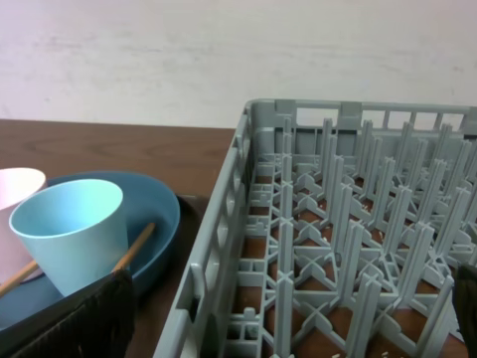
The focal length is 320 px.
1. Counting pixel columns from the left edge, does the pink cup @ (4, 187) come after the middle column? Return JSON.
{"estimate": "no"}
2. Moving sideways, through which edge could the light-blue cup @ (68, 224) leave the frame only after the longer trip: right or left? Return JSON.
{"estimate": "right"}
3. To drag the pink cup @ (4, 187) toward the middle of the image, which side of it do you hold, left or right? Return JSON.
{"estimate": "right"}
